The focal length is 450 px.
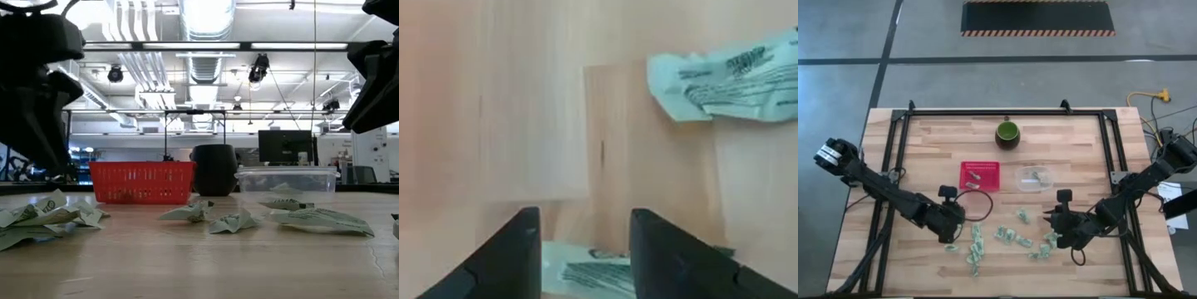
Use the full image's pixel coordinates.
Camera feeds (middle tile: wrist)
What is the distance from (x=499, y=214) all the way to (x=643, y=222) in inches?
3.07

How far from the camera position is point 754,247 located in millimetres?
149

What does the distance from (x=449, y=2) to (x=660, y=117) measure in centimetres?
9.8

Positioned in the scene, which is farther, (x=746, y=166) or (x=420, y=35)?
(x=420, y=35)

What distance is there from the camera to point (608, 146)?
161mm

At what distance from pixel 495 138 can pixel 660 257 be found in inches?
3.89

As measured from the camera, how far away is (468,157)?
16.7 centimetres

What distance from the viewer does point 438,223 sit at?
164mm

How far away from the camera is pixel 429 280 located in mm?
161

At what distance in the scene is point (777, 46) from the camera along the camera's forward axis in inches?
6.07

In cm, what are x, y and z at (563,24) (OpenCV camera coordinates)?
(-1.4, -4.8, 17.1)

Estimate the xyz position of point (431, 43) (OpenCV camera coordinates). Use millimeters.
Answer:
(-69, -43, 177)

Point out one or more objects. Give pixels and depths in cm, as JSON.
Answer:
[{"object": "wrapped packet", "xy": [590, 274], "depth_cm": 15.3}]

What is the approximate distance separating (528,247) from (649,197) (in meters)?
0.080

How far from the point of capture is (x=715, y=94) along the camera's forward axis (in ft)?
0.504

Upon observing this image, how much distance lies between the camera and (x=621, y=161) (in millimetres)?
159

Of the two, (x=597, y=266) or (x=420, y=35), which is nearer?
(x=597, y=266)
